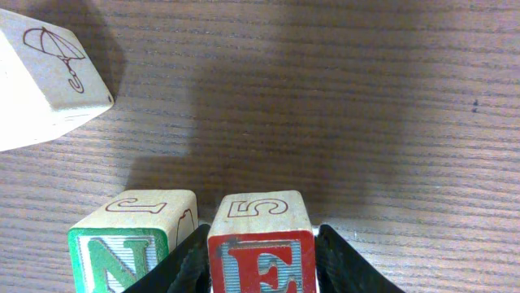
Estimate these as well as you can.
Should the TCP slide left or right to align with the umbrella drawing? Left.
Which is in closer range of the fingertips, the block at (128, 234) or the cube at (54, 94)? The block.
What depth does the camera see the umbrella drawing at? 7.5 cm.
